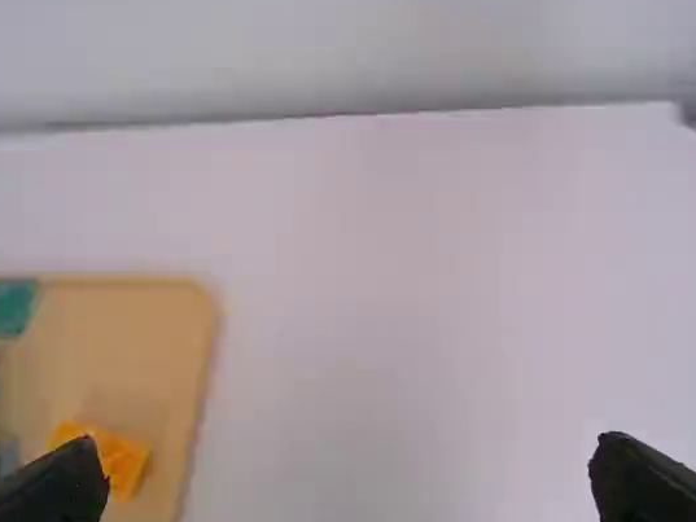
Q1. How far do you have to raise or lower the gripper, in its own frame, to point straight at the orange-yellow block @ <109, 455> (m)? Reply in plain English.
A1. The up/down move of the end effector in its own frame that lines it up with the orange-yellow block @ <109, 455> is 0.154 metres down.

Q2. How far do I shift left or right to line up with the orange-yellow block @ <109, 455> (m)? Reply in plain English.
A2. The lateral shift required before the jaws line up with the orange-yellow block @ <109, 455> is 0.142 metres to the left.

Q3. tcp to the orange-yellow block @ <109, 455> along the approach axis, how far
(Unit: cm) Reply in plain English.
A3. Along the tool axis, the orange-yellow block @ <109, 455> sits beyond the tool tip by 15.3 centimetres.

